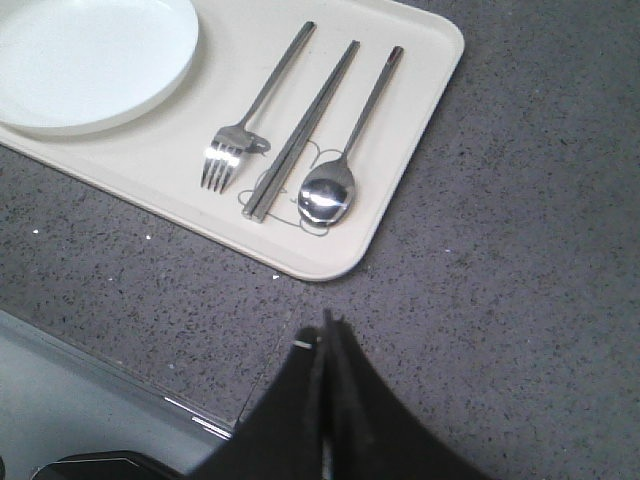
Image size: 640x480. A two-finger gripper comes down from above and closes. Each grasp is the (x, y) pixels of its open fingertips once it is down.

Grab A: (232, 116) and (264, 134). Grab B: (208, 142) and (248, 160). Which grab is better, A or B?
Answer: A

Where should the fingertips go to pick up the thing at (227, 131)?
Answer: [[218, 115], [276, 138]]

